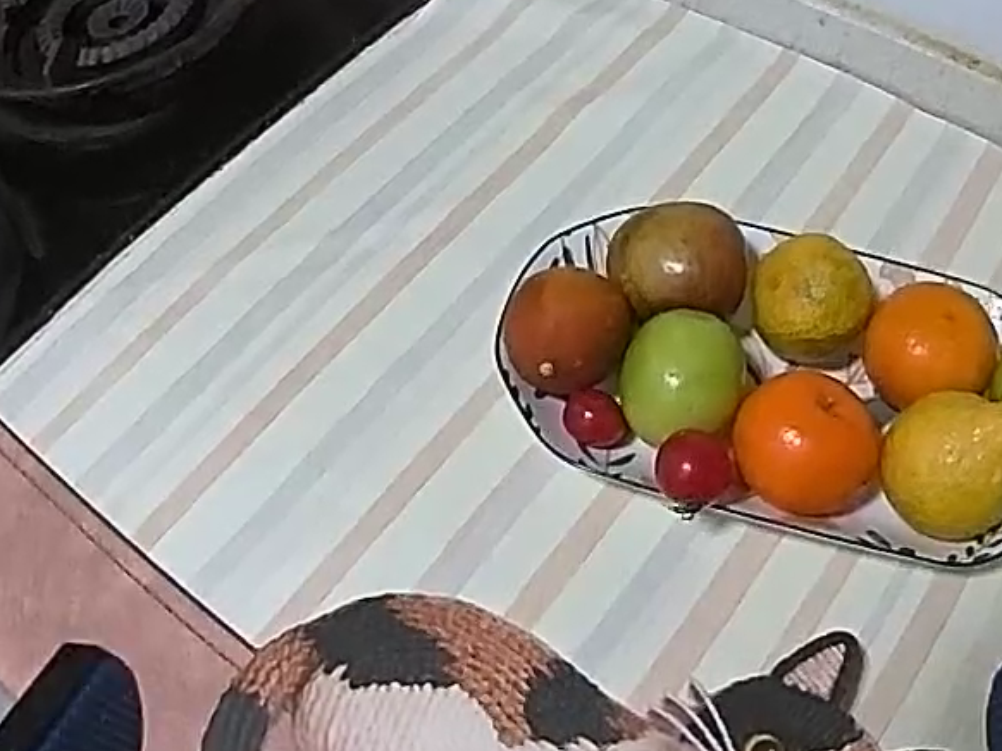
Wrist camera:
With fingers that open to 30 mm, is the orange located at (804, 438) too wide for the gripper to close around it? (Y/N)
Y
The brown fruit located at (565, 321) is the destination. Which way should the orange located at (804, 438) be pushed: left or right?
left
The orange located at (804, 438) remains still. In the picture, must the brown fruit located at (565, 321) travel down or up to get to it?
down
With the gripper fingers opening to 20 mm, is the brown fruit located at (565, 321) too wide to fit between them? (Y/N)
Y
